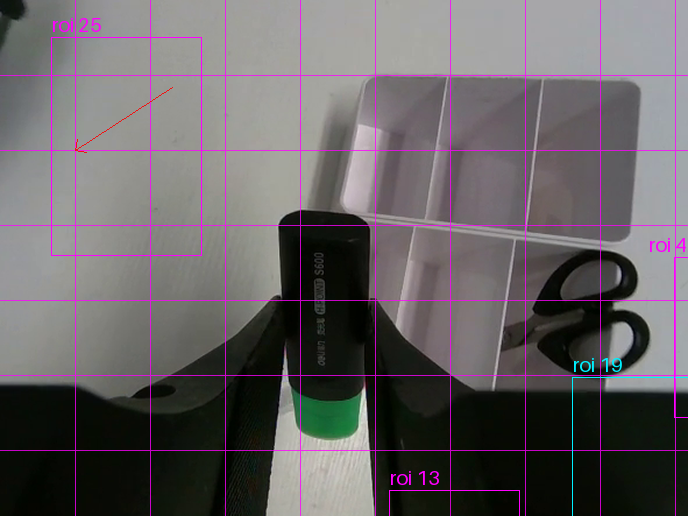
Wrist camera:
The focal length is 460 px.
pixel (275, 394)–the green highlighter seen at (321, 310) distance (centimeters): 3
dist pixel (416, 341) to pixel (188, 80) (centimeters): 26
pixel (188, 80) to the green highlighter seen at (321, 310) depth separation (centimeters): 21
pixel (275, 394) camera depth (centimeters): 11
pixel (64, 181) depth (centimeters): 32
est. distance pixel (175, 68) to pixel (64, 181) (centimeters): 12
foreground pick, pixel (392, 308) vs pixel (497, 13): pixel (392, 308)
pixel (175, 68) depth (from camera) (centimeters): 34
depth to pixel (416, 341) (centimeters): 34
